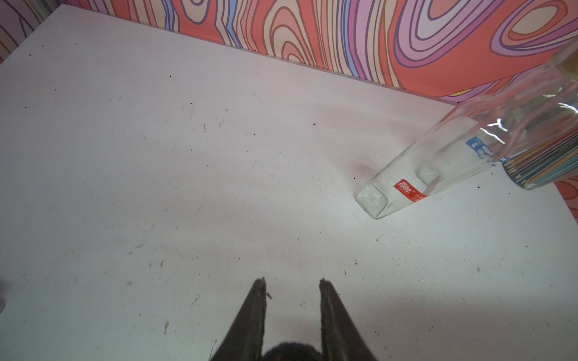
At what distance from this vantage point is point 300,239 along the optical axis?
0.961ft

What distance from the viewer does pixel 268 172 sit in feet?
1.077

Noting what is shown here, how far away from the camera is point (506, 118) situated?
166 mm

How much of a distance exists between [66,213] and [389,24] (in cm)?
61.3

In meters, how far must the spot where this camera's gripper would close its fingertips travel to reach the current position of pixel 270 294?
0.185

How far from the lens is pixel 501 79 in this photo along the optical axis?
0.508 m

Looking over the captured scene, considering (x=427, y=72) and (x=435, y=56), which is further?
(x=427, y=72)

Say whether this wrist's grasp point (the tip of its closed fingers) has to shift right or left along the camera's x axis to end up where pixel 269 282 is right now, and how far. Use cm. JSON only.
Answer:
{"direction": "left", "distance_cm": 2.6}

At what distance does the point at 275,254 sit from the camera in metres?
0.277

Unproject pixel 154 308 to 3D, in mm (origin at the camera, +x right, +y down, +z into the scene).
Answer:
(-151, 137, 225)

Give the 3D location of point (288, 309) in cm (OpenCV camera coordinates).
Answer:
(-0.2, 15.4, 25.2)

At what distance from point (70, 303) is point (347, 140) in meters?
0.434

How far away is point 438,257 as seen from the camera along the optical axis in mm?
330

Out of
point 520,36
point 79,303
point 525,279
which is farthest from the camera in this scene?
point 520,36

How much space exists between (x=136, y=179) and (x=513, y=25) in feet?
2.435

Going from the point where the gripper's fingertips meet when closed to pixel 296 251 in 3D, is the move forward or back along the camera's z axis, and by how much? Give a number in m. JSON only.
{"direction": "forward", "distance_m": 0.190}

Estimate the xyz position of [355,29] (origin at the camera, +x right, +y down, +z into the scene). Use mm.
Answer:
(140, -295, 431)

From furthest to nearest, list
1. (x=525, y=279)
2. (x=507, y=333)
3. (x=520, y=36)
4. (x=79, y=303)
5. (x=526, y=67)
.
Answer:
(x=526, y=67)
(x=520, y=36)
(x=525, y=279)
(x=507, y=333)
(x=79, y=303)

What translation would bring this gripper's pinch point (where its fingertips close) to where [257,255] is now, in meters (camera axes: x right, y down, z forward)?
(-0.044, 0.048, 0.177)

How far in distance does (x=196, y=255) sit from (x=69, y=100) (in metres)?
0.300

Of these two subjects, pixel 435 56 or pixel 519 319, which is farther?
pixel 435 56

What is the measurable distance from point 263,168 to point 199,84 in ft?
0.651

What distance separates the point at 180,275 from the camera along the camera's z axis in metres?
0.243

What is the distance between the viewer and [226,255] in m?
0.263

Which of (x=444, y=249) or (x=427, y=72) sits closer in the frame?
(x=444, y=249)

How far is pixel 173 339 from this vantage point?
21.7cm

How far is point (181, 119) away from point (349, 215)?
0.314 meters
